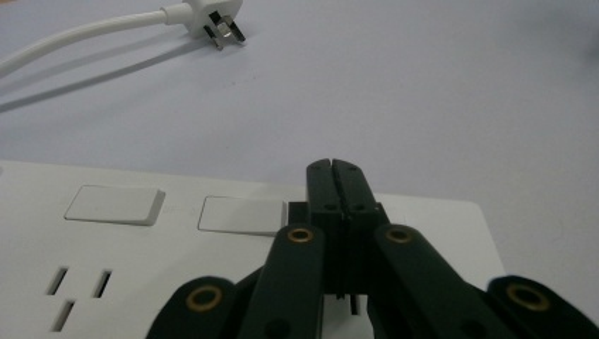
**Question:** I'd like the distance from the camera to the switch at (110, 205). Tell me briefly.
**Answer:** Around 0.104 m.

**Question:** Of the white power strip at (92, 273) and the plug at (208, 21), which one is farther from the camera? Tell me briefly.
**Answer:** the plug

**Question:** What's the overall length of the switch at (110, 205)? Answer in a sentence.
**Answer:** It comes to about 0.030 m.

